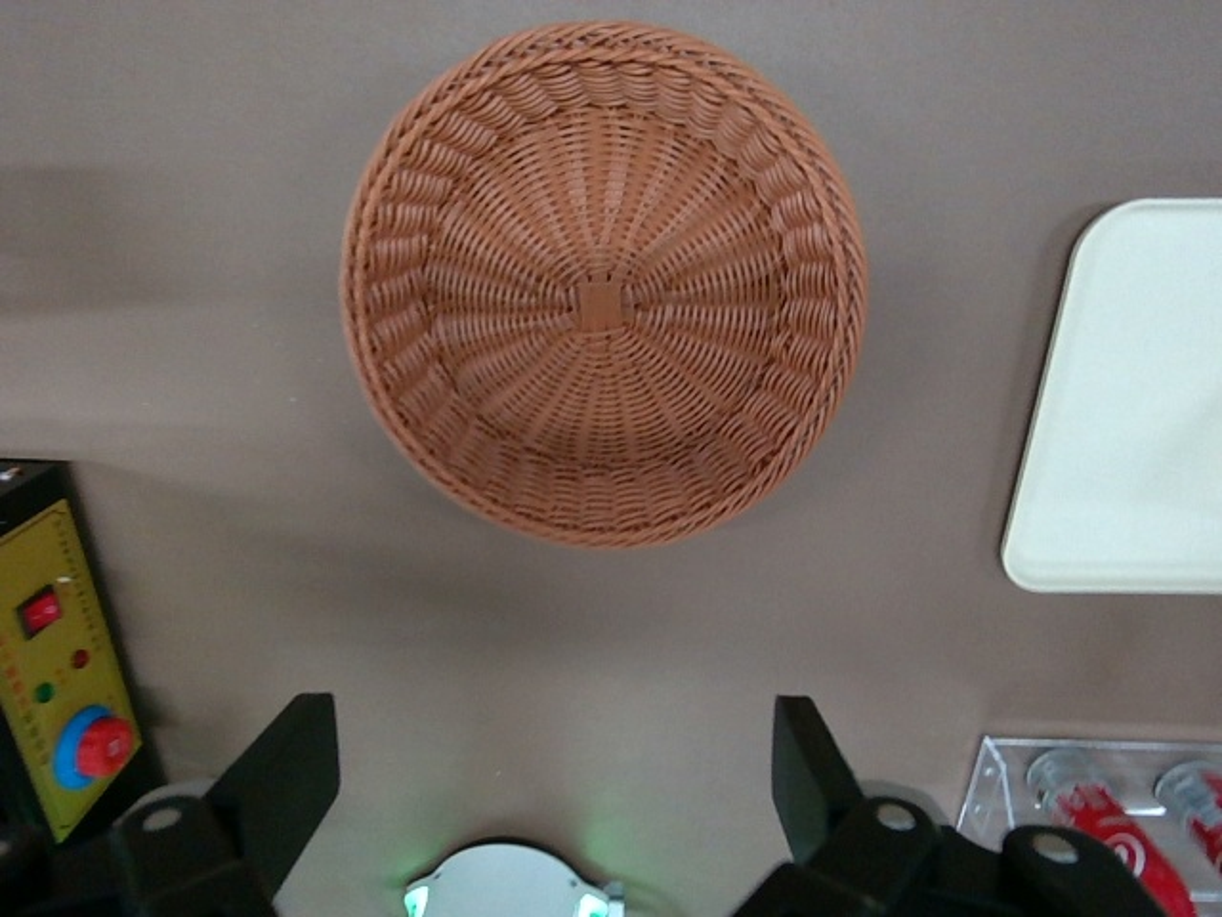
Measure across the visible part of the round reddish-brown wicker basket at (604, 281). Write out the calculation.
Actual size ~ 28.6 cm
Edge pixels: (342, 284), (863, 284)
Apparent size = 863 - 342 = 521 px
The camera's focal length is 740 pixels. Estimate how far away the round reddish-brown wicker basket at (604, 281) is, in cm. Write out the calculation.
Depth = focal length * actual size / apparent size = 740 * 28.6 / 521 = 40.6 cm
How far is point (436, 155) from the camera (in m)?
0.399
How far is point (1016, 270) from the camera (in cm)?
44.9
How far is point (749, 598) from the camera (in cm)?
55.3
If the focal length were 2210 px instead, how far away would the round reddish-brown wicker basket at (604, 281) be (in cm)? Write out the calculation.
Depth = focal length * actual size / apparent size = 2210 * 28.6 / 521 = 121.3 cm
